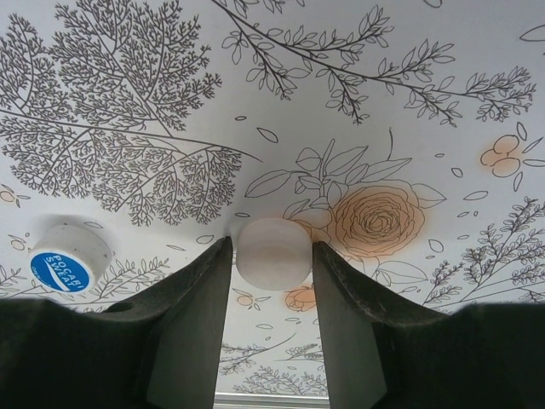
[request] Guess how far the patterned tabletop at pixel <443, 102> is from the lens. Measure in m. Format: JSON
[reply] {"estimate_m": 0.111}
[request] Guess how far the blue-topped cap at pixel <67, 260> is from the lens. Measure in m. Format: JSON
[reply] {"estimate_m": 0.139}
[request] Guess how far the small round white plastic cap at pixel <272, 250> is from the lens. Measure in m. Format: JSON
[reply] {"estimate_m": 0.138}
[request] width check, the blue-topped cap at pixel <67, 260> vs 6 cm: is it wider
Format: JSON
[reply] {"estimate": false}
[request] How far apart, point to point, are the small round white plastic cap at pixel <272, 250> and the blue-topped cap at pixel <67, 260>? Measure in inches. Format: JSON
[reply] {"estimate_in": 3.4}
